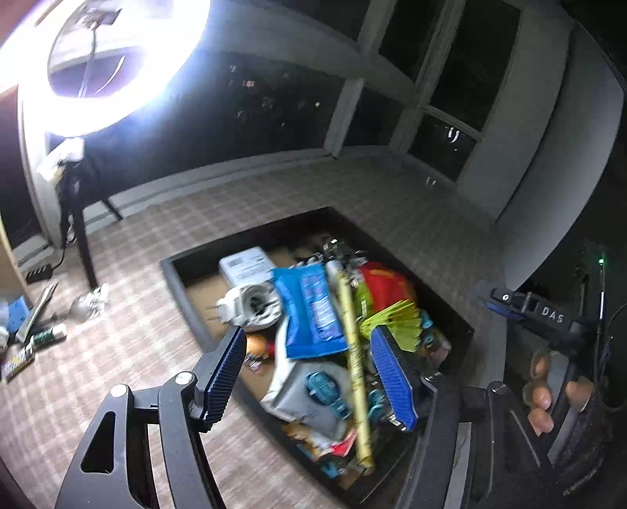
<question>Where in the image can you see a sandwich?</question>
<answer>not in the image</answer>
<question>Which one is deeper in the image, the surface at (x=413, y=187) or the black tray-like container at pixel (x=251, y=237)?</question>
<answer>the surface at (x=413, y=187)</answer>
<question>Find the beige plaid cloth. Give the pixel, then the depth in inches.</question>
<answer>(x=165, y=352), 9 in</answer>
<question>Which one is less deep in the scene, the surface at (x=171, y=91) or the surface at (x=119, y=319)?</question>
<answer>the surface at (x=119, y=319)</answer>
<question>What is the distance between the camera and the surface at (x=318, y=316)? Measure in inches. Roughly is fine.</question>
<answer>10 in</answer>
